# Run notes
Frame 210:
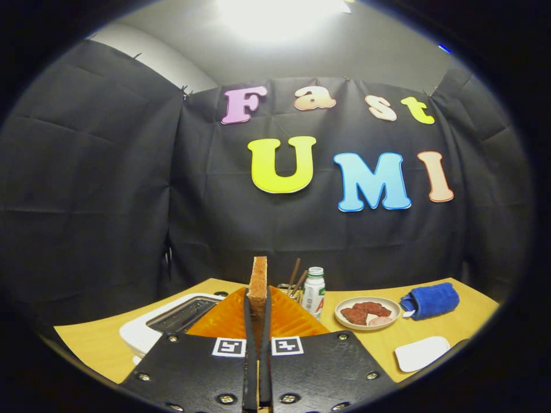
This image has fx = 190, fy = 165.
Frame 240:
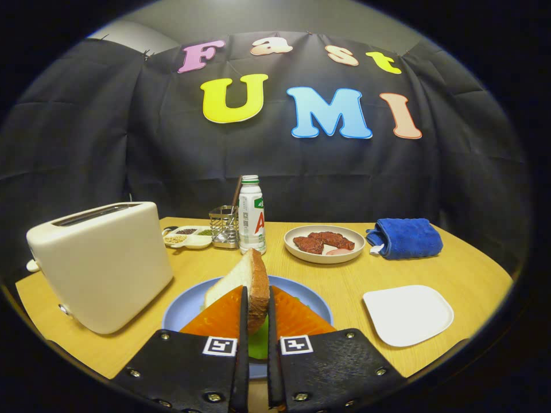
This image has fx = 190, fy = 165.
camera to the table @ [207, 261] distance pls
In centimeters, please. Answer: 34.2 centimetres
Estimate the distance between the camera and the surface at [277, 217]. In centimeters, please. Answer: 74.9 centimetres
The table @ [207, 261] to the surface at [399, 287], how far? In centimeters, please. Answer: 37.5 centimetres
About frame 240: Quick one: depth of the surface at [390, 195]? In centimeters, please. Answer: 72.5 centimetres
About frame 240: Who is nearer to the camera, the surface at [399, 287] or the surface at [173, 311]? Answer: The surface at [173, 311]
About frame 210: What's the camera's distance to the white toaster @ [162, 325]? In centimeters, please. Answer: 17.8 centimetres
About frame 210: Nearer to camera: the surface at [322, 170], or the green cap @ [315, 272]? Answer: The green cap @ [315, 272]
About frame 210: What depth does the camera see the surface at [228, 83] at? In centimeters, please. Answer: 181.6 centimetres
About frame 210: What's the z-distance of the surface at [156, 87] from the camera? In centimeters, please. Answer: 66.8 centimetres
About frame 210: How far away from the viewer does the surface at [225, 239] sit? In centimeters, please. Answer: 78.5 centimetres
